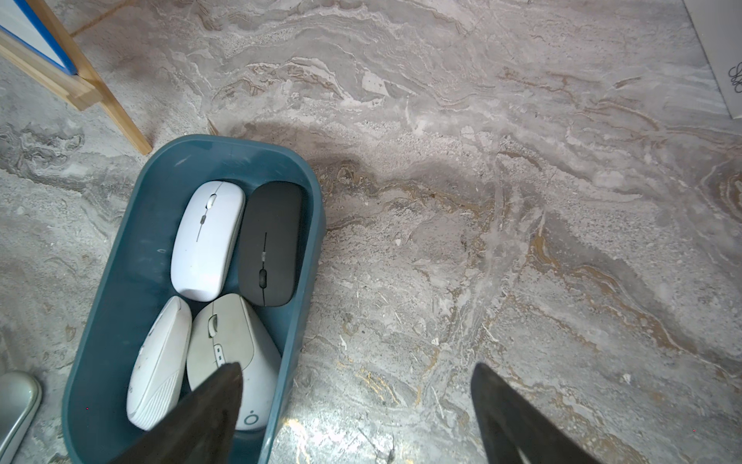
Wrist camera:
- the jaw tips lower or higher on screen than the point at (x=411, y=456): higher
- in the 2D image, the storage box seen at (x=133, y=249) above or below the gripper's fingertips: above
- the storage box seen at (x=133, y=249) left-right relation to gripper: left
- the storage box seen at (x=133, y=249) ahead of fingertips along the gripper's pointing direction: 0.13 m
